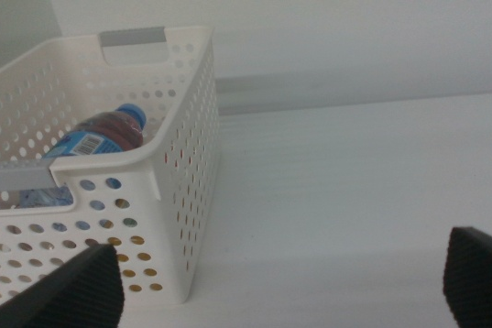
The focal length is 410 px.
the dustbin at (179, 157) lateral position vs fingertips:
6.3 cm to the left
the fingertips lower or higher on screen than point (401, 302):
higher
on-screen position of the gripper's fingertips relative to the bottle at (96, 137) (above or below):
below
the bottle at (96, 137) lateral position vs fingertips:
13.4 cm to the left
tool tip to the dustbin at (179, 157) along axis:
16.3 cm
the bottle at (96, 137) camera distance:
32.0 cm
